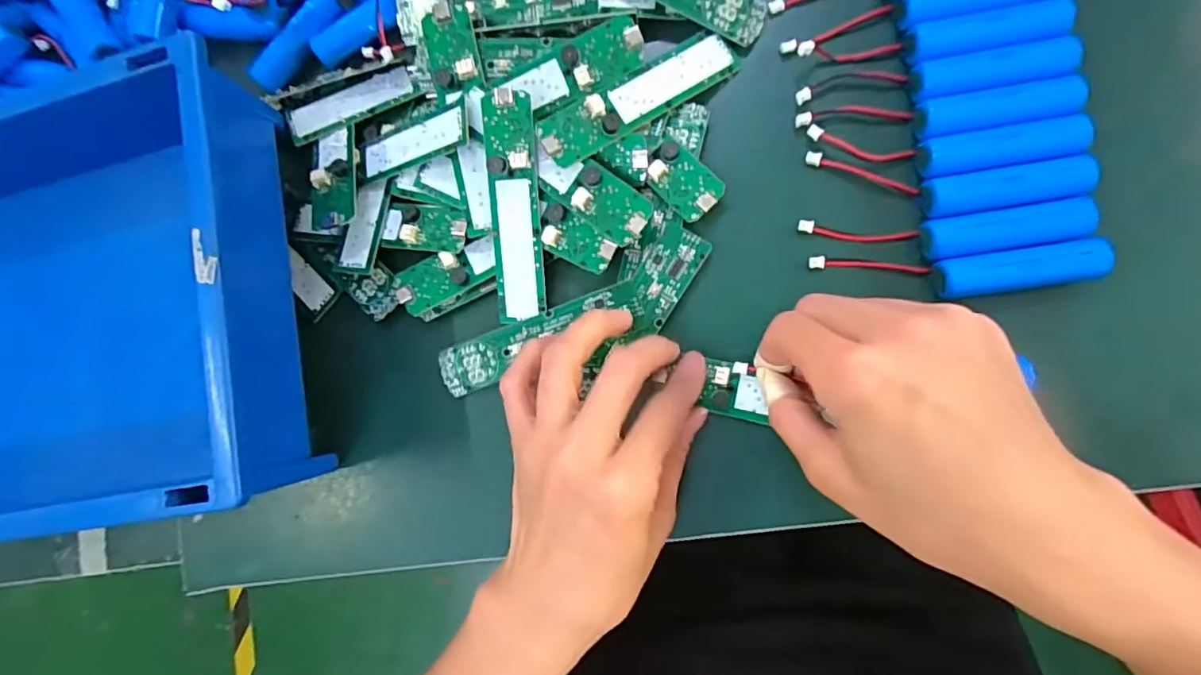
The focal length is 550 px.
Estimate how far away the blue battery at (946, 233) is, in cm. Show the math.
Endpoints: (799, 231), (1098, 208)
True span ≈ 14.1 cm
Span in the image = √((1098 − 799)² + (231 − 208)²) = 300 px
Distance = focal length × true span / span in the image = 550 × 14.1 / 300 = 25.9 cm
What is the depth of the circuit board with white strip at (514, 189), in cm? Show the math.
Endpoints: (505, 86), (526, 319)
True span ≈ 12.0 cm
Span in the image = √((526 − 505)² + (319 − 86)²) = 234 px
Distance = focal length × true span / span in the image = 550 × 12.0 / 234 = 28.2 cm
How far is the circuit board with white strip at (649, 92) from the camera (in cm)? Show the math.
Endpoints: (543, 150), (730, 49)
True span ≈ 10.8 cm
Span in the image = √((730 − 543)² + (150 − 49)²) = 213 px
Distance = focal length × true span / span in the image = 550 × 10.8 / 213 = 27.9 cm
